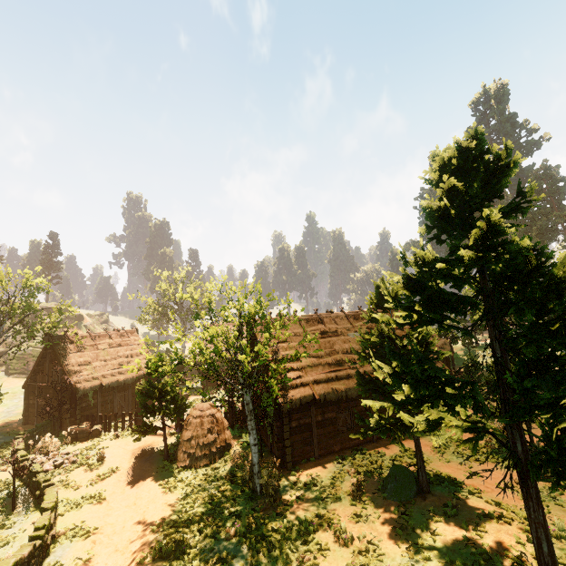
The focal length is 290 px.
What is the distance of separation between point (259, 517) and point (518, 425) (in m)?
10.6

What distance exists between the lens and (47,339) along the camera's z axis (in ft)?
84.6

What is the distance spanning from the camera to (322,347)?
62.6 ft

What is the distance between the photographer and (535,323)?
6.14m

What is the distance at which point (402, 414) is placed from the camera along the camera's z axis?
1019 centimetres

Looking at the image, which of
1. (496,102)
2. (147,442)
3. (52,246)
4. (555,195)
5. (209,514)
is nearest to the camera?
(209,514)

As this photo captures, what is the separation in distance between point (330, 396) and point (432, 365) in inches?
406

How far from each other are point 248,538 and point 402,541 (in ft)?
17.9

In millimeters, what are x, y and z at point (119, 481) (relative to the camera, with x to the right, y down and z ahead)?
(-9123, 11083, 16360)

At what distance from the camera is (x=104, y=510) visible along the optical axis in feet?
45.5

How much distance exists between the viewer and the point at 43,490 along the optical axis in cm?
1409

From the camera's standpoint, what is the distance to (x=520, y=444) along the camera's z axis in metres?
6.54

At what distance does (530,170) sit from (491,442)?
78.2 meters

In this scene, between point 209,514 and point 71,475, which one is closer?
point 209,514

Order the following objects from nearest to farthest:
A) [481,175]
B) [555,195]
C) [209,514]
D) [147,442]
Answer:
1. [481,175]
2. [209,514]
3. [147,442]
4. [555,195]

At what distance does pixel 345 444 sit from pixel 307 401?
145 inches

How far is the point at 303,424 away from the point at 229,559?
6.93 m

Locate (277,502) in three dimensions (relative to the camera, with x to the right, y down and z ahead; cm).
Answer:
(-25, 963, 1277)

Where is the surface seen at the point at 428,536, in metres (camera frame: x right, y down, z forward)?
(4.79, 8.33, 9.56)

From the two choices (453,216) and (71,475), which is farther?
(71,475)

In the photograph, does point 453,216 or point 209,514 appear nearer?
point 453,216

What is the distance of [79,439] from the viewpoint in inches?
845

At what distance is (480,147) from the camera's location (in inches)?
266
